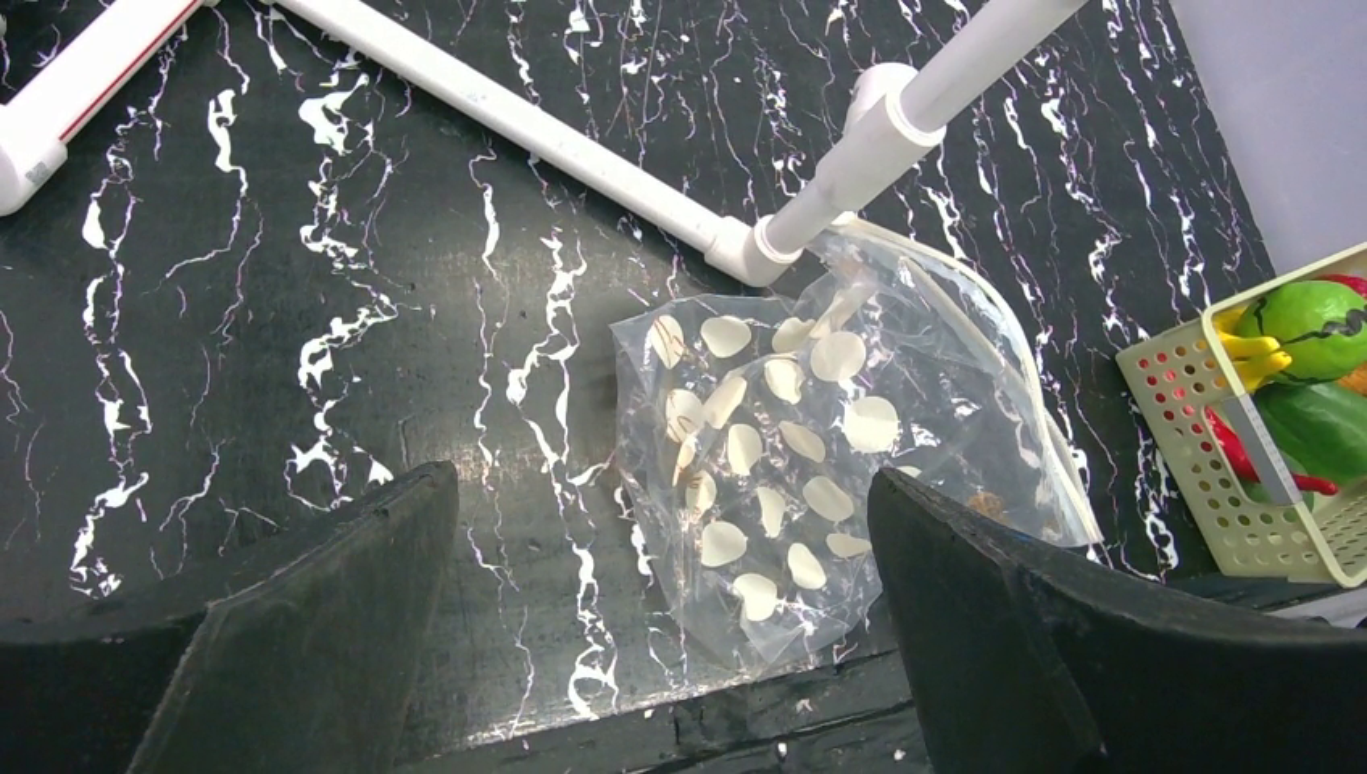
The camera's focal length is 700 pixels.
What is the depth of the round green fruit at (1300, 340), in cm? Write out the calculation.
Actual span ≈ 7.7 cm
Edge pixels: (1300, 281), (1300, 382)
Apparent span = 382 - 281 = 101 px
Depth = focal length × actual span / apparent span = 700 × 7.7 / 101 = 53.4 cm
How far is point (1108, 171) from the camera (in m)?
0.637
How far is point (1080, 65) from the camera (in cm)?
67.0
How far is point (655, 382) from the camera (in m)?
0.371
